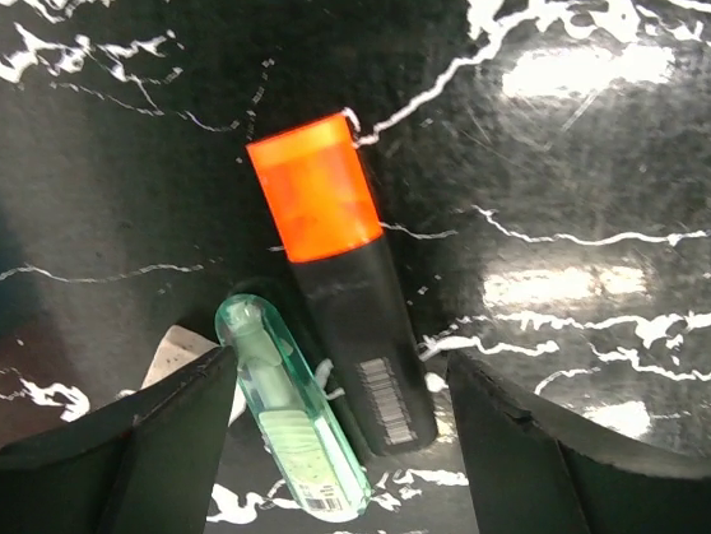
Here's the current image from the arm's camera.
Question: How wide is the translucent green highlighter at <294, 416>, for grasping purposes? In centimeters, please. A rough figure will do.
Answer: approximately 2 centimeters

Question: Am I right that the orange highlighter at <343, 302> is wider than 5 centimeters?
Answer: no

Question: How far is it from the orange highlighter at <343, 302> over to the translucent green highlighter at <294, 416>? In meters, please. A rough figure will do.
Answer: approximately 0.04 meters

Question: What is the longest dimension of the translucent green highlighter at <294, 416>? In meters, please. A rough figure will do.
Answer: approximately 0.08 meters

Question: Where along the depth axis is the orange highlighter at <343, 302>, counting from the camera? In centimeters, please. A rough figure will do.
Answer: approximately 14 centimeters

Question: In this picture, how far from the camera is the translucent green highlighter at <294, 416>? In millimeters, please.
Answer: approximately 150 millimeters

